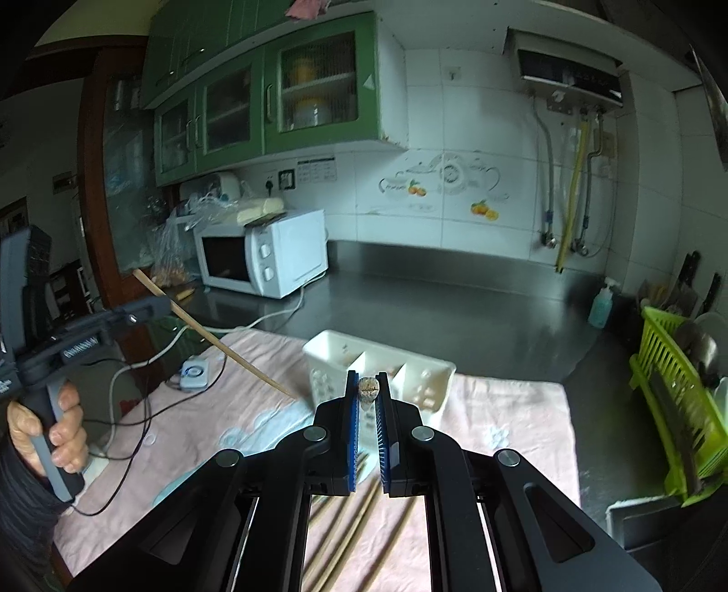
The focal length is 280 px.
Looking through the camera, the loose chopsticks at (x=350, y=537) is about 25.0 centimeters away.
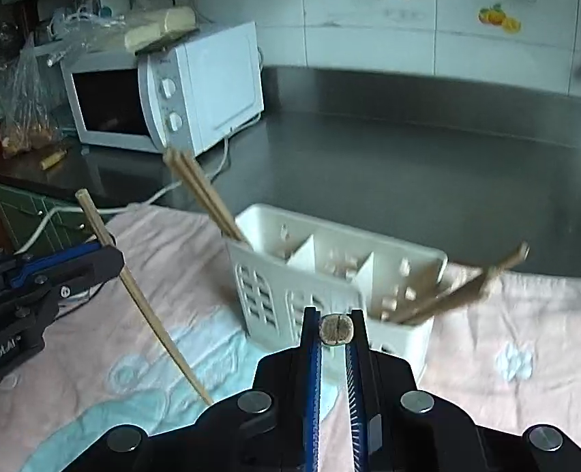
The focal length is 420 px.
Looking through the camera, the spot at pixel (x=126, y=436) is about 7.0 centimeters away.
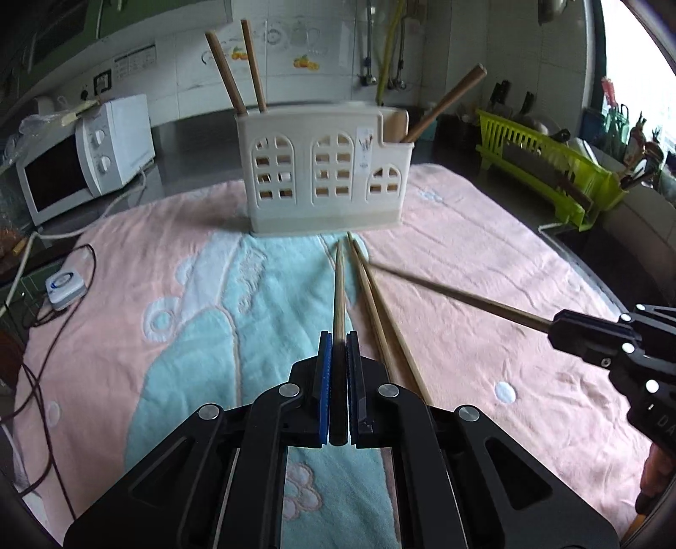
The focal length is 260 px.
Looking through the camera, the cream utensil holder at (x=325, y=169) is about 25.8 centimeters away.
